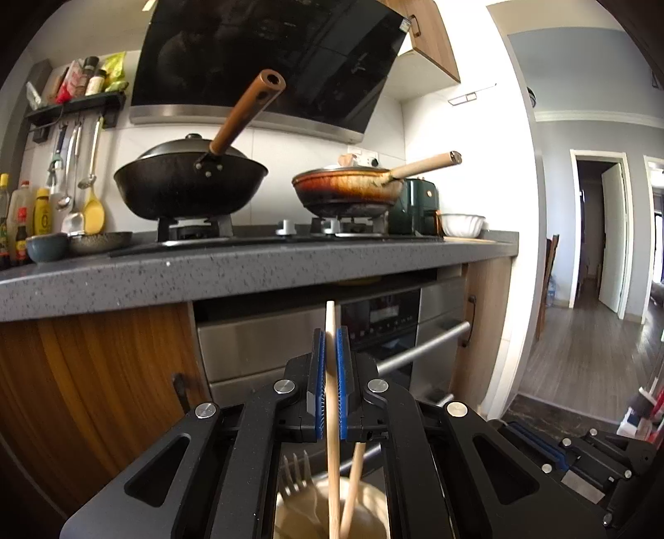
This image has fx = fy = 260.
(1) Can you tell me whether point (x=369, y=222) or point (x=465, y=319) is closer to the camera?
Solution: Point (x=465, y=319)
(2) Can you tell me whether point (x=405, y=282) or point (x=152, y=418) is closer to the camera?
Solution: Point (x=152, y=418)
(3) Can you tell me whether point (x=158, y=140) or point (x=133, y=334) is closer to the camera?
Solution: Point (x=133, y=334)
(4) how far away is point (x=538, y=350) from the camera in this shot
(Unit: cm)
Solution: Approx. 140.3 centimetres
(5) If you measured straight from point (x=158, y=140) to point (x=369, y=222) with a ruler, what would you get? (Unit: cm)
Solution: Approx. 73.8 centimetres
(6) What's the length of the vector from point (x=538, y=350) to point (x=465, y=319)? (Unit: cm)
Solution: Approx. 150.9 centimetres
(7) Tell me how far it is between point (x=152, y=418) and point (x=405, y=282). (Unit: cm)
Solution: Approx. 48.7 centimetres
